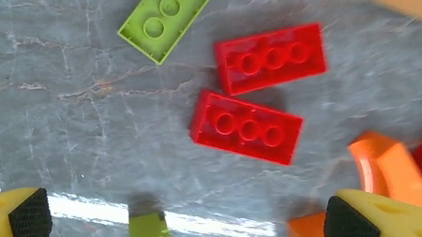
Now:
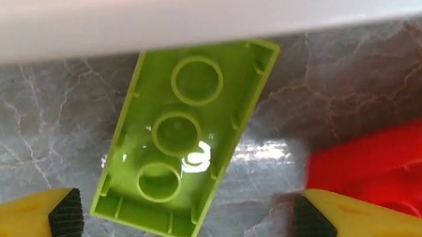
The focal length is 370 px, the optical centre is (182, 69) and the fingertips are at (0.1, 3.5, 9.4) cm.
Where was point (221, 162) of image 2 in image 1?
[184, 28]
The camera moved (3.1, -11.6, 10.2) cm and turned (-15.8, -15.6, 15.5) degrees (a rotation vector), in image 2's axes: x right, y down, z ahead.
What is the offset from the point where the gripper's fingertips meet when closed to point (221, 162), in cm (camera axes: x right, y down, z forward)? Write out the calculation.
Match in image 1: (184, 28)
Lens distortion: small
With the camera's turn undone = (184, 28) rotated by (15.8, 15.6, -15.5) degrees = (263, -98)
Parallax in y = -98 - 162 = -260 px
Pixels from centre = -98 - 69 = -167 px
Depth = (focal length * move down - pixels from centre * move ahead) / parallax = (370 * (-11.6) - (-167) * 10.2) / (-260) = (-4292 - (-1703.4)) / (-260) = -2588.6 / (-260) = 10.0 cm
Right of the camera = (x - centre x) * depth / focal length = (221 - 182) * 10.0 / 370 = 1.1 cm
Down from the camera = (y - centre y) * depth / focal length = (162 - 69) * 10.0 / 370 = 2.5 cm
From the fingertips = (right, down, depth) - fingertips = (1.1, 2.5, 10.0) - (0.1, 3.5, 9.4) = (1.0, -1.0, 0.6) cm
Would closing now pinch that exact spot? maybe
